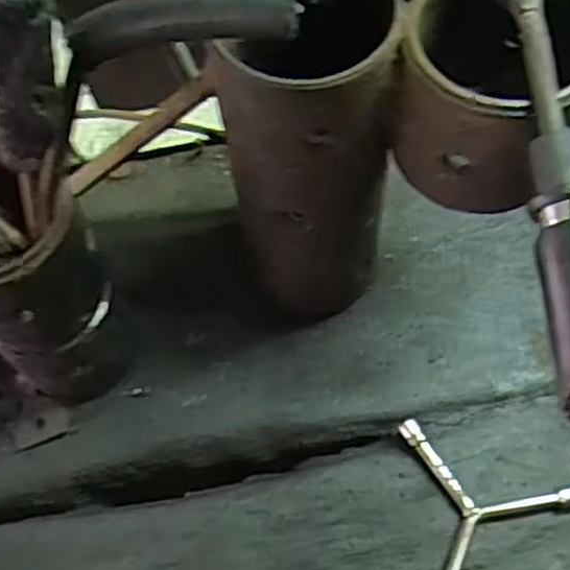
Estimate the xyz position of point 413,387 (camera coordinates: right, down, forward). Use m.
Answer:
(0.086, 0.069, 0.501)

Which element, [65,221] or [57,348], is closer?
[65,221]

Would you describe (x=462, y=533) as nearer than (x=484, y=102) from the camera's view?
No

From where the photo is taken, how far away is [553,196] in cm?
27.9

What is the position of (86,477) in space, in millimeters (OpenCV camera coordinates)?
(-129, 126, 497)

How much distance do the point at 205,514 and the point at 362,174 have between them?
0.24 m

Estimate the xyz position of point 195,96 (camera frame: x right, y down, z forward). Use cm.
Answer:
(-4.4, -9.2, 37.6)

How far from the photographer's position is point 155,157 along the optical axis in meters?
0.59

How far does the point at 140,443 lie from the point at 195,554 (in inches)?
3.24

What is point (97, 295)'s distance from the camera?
1.425ft

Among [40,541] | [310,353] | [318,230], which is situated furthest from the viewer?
[310,353]

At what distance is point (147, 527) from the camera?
470mm

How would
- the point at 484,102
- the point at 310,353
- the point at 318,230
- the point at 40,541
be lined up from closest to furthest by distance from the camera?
the point at 484,102, the point at 318,230, the point at 40,541, the point at 310,353

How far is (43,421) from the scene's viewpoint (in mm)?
498

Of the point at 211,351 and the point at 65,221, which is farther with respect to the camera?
the point at 211,351

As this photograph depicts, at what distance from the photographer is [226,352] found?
0.53 m

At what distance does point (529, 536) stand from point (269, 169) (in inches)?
10.98

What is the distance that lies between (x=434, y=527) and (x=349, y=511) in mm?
54

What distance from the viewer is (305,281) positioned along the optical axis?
0.47m

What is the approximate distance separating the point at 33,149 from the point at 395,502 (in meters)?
0.30

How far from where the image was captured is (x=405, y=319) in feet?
1.71

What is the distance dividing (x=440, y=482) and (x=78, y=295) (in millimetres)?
245

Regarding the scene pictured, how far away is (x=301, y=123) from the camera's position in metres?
0.34
